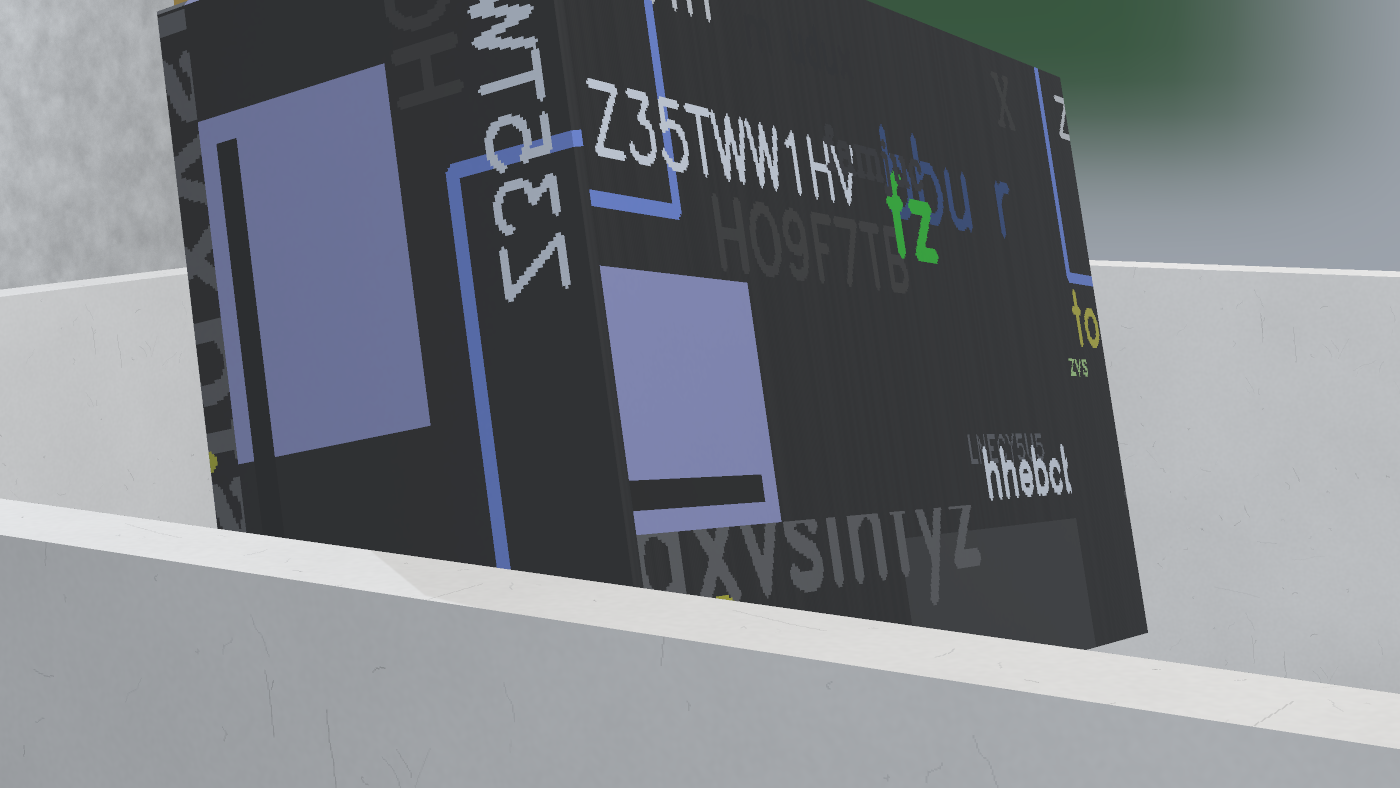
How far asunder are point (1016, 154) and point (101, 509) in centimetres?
20.7

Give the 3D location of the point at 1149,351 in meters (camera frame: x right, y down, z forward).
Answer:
(0.094, -0.009, 0.434)

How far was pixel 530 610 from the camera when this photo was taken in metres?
0.164

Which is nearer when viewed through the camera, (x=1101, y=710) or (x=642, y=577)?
(x=1101, y=710)

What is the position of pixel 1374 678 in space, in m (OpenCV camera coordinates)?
(0.136, 0.057, 0.419)

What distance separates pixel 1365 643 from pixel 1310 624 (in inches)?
0.45

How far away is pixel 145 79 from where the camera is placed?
12.806ft

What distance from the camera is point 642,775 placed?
0.520 feet

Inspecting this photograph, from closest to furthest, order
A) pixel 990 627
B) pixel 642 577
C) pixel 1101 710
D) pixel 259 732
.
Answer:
pixel 1101 710
pixel 259 732
pixel 642 577
pixel 990 627

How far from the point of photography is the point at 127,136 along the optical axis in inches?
152.23

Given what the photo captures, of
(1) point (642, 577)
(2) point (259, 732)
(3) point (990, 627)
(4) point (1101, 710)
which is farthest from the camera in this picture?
(3) point (990, 627)

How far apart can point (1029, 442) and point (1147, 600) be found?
0.119m

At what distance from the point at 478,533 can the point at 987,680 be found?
0.107 metres

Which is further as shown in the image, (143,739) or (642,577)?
(642,577)

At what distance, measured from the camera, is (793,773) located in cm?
15.1

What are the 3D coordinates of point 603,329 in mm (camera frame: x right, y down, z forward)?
(-11, -7, 232)

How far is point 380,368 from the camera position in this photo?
0.248 metres

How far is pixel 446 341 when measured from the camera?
243 mm

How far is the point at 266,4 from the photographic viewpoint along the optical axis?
25.7 centimetres

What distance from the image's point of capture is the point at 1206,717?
13.4 centimetres

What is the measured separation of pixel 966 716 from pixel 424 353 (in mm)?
116

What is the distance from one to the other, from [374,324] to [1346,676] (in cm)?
25.2

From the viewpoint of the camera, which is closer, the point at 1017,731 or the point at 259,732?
the point at 1017,731
